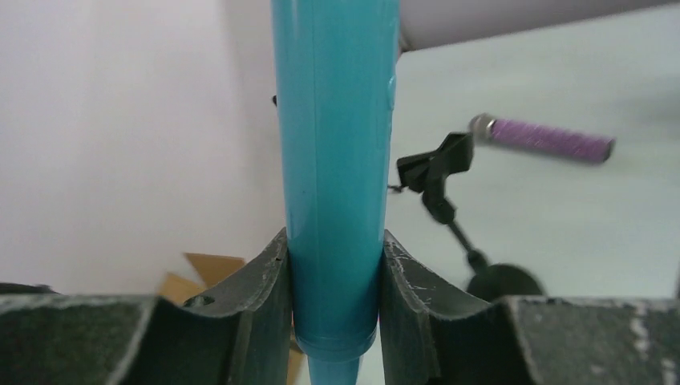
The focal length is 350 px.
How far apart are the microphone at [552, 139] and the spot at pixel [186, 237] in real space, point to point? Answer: 72.4 centimeters
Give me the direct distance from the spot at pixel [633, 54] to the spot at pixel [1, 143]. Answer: 105.3 centimeters
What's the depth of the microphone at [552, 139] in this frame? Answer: 56.6 centimeters
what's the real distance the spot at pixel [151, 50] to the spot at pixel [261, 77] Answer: 23.2 centimeters
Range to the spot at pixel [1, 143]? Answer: 52.0 centimeters
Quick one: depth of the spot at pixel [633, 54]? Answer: 60.7 centimeters
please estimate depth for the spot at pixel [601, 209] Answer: 49.3 centimeters
